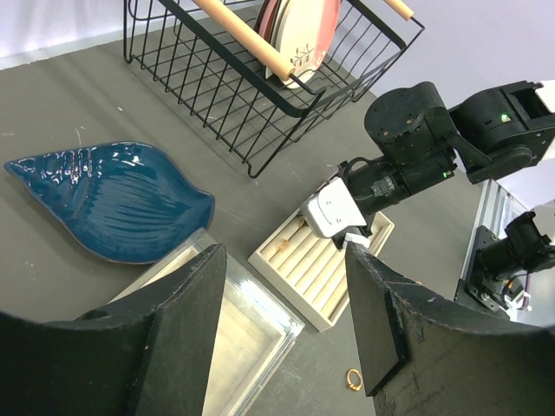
Operator: Answer left or right: which side of the blue leaf-shaped dish near x=122, y=198 is the hand on in the photo?
Options: left | right
Robot: right
Operator: Are the jaws located left of the pale wooden box near x=303, y=264 in this frame?
Options: No | Yes
Robot: Yes
Operator: In the image, should the blue leaf-shaped dish near x=122, y=198 move up or down to reach the pale wooden box near x=303, y=264?
Options: down | up
Robot: down
